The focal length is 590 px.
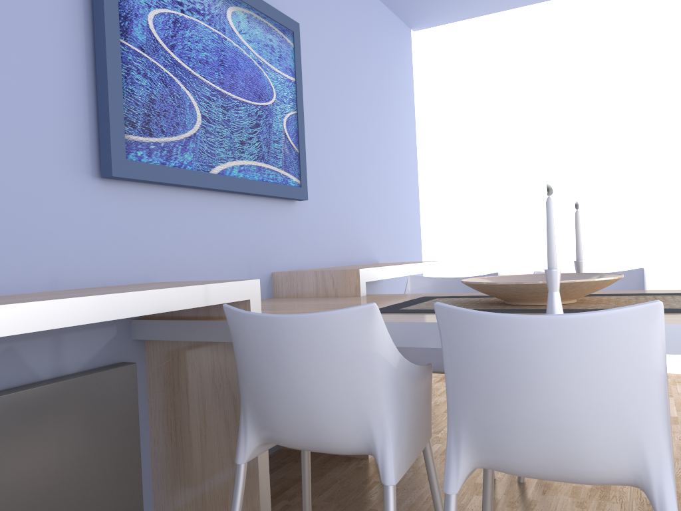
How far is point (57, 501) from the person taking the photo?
1.66m

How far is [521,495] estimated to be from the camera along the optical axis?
2.15 metres

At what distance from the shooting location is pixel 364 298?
2487 mm

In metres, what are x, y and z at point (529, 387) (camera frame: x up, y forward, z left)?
(-0.26, 1.16, -0.37)

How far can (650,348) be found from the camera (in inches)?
43.3

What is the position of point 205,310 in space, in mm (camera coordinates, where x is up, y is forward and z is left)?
(-182, 1953, 448)

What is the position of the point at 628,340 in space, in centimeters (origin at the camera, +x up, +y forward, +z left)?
(-16, 110, -54)

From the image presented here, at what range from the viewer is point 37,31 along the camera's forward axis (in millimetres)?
1755

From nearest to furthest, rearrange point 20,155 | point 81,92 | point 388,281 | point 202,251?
point 20,155 → point 81,92 → point 202,251 → point 388,281

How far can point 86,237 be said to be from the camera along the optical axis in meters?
1.88

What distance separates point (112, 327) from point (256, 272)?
85 centimetres

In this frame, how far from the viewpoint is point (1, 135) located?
1641 millimetres

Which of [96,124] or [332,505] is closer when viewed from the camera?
[96,124]

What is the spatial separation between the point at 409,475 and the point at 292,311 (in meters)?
0.89

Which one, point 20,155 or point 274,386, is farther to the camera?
point 20,155

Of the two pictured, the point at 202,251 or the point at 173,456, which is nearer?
the point at 173,456

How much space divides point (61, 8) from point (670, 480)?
2043mm

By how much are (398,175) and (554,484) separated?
2616 millimetres

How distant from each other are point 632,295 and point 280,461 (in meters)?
1.61

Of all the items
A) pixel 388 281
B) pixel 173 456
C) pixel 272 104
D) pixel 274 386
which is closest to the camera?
pixel 274 386

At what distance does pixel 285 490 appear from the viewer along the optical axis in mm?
2302

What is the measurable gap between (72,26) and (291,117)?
120 cm

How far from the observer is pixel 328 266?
3.33m
